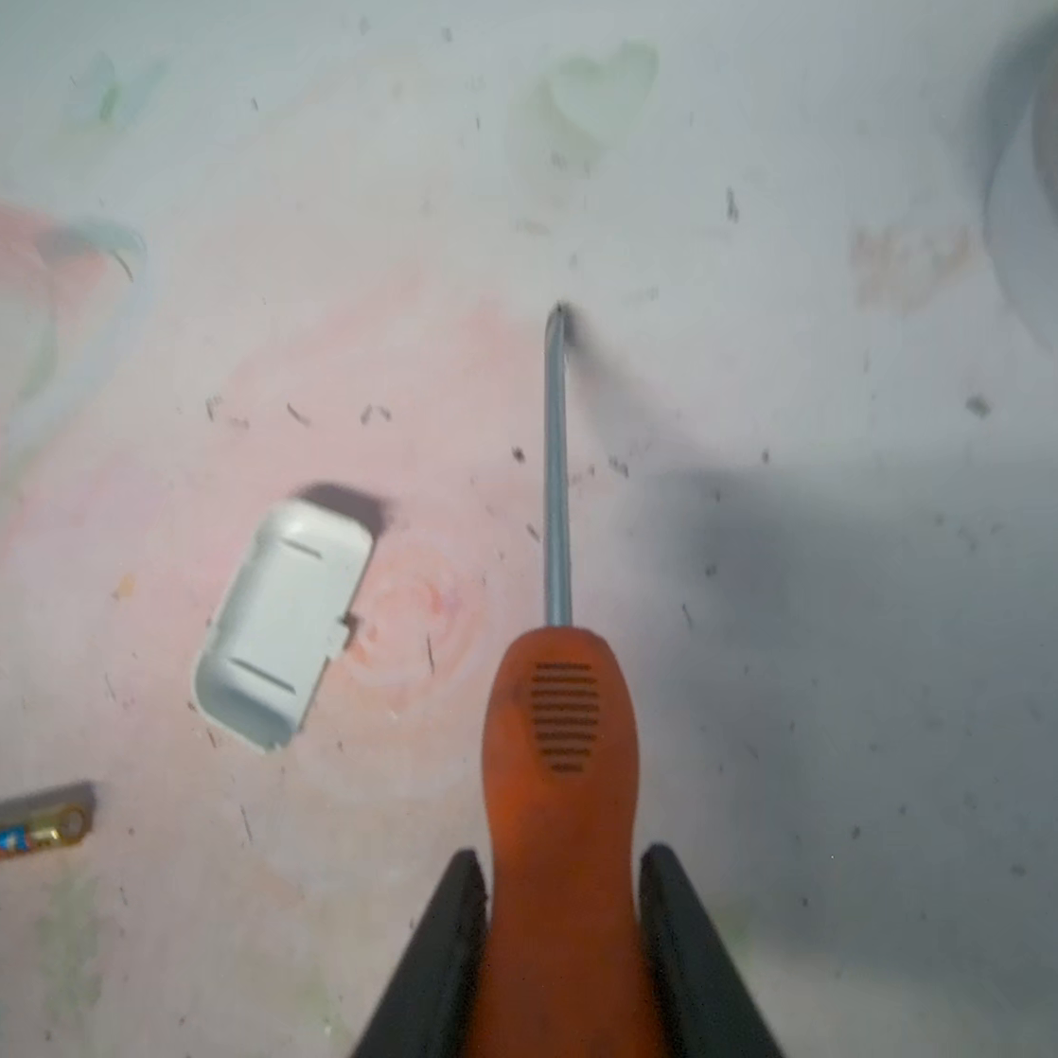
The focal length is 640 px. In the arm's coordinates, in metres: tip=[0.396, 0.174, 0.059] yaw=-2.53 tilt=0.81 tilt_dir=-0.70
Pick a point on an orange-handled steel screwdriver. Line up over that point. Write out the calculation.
Orange-handled steel screwdriver: pixel (567, 1000)
Where the gripper would land: (547, 883)
Error right in the picture ~ 0.009 m
Error up in the picture ~ -0.006 m
Picture right, in the arm's axes = (cos(yaw), sin(yaw)) = (cos(-2.53), sin(-2.53)) = (-0.819, -0.574)
Picture up, in the arm's axes = (-sin(yaw), cos(yaw)) = (0.574, -0.819)
Move = error right * picture right + error up * picture up = 0.009 * (-0.819, -0.574) + (-0.006) * (0.574, -0.819) = (-0.011, 0.000) m
New position = tip + move = (0.396, 0.174) + (-0.011, 0.000) = (0.385, 0.174) m
Length of the move = sqrt((-0.011)**2 + 0.000**2) = 0.011 m
Already lined up (within 0.02 m)? 0.011 < 0.02, so yes
